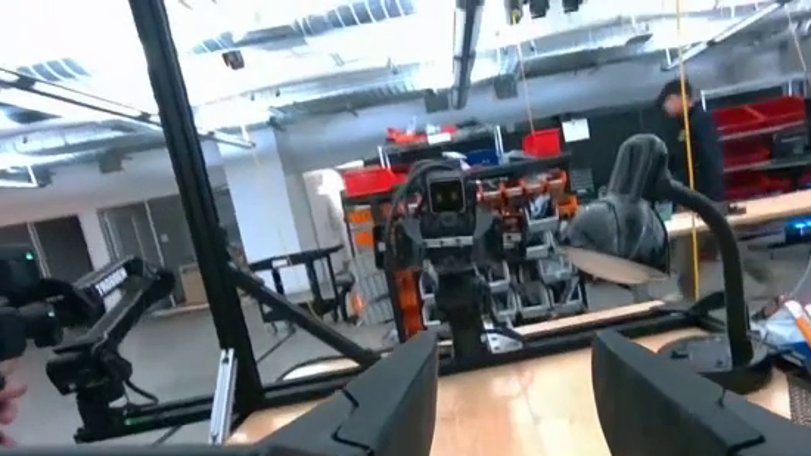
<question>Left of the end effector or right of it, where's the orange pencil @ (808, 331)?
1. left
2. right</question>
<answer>2</answer>
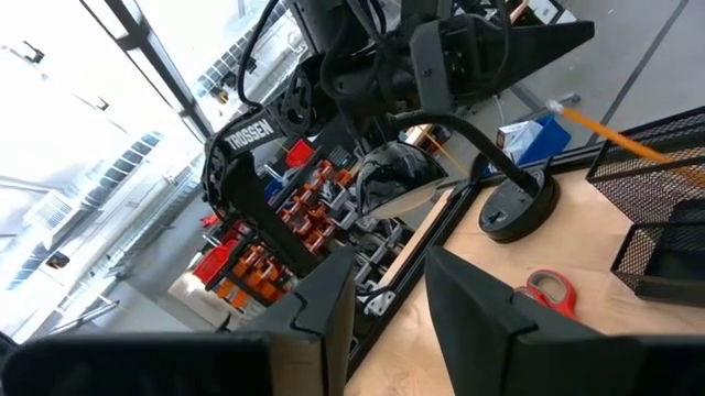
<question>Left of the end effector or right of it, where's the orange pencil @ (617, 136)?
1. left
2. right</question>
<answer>2</answer>
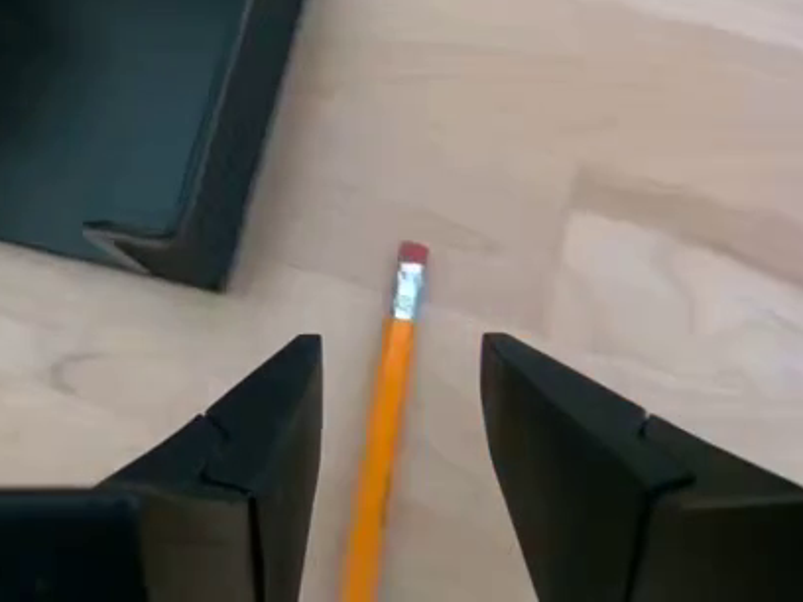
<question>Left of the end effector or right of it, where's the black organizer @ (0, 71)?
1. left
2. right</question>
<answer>1</answer>
